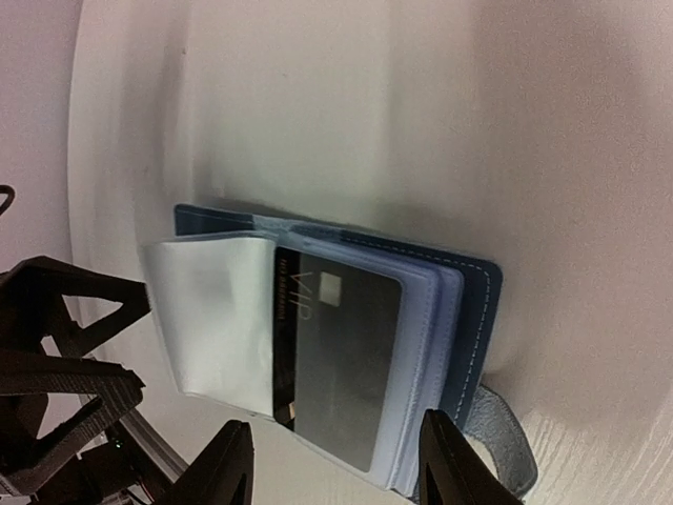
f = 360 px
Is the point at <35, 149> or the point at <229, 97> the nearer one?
the point at <229, 97>
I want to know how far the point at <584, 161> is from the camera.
77 millimeters
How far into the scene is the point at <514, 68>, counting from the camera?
84 millimeters
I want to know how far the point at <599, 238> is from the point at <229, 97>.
161 millimeters
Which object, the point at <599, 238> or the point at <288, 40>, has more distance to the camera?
the point at <288, 40>
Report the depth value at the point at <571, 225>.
83 millimeters
